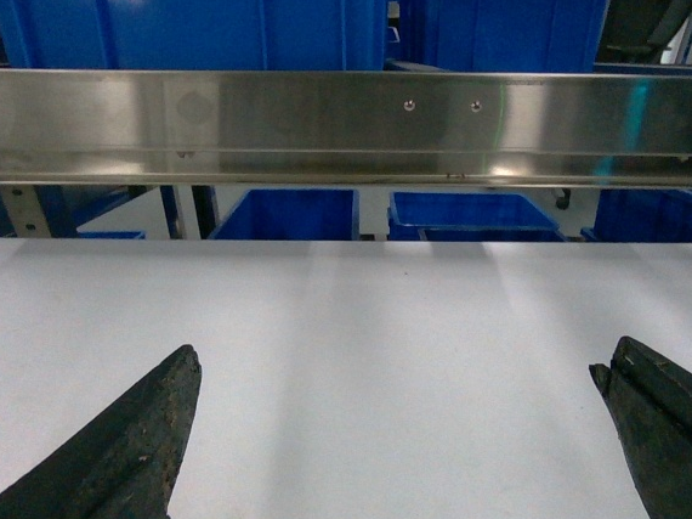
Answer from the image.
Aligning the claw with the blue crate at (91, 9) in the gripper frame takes 22.4 centimetres to the left and 3.8 centimetres up.
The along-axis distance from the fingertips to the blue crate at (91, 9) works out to 36.1 centimetres.
